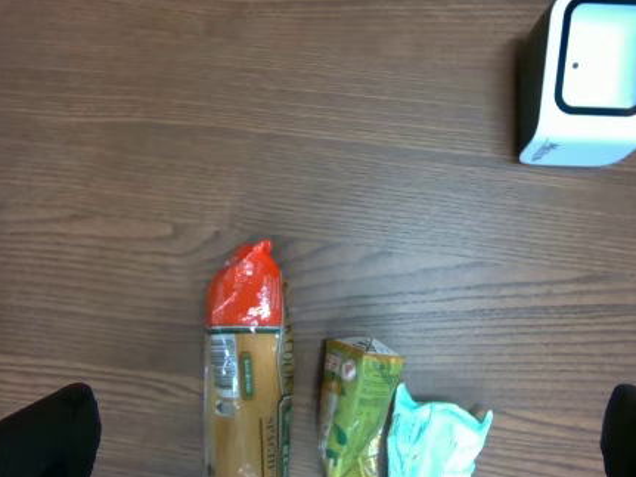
(1) depth of pixel column 464, row 225
Answer in m. Return JSON.
Solution: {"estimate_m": 0.408}
(2) Depth reading at pixel column 257, row 42 in m? Return JSON.
Solution: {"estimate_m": 0.435}
(3) Camera-wise, pixel column 437, row 330 or pixel column 5, row 474, which is closer? Return JSON.
Solution: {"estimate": "pixel column 5, row 474"}
(4) Depth to pixel column 441, row 437, please. Answer in m. Return JSON.
Solution: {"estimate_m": 0.358}
